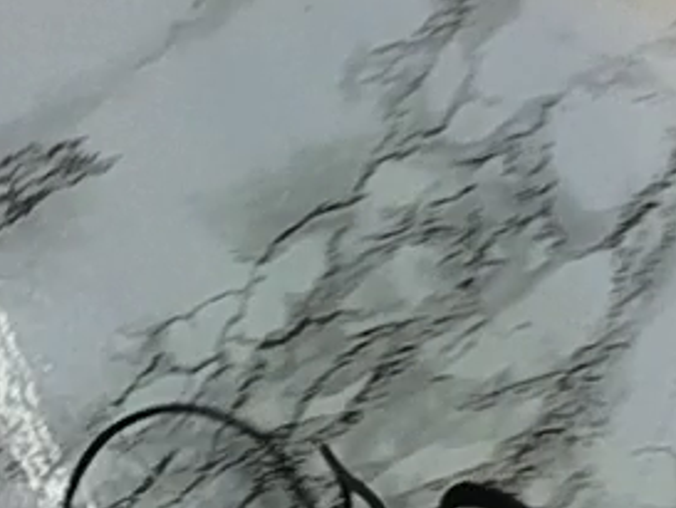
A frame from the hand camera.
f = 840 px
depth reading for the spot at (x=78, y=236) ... 19.8 cm
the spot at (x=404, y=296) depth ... 23.1 cm
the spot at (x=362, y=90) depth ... 24.3 cm
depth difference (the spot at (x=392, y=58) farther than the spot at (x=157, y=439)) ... 5.8 cm
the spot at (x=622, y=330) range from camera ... 26.1 cm
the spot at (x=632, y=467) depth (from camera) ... 24.8 cm
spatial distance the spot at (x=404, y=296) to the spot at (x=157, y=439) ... 7.9 cm
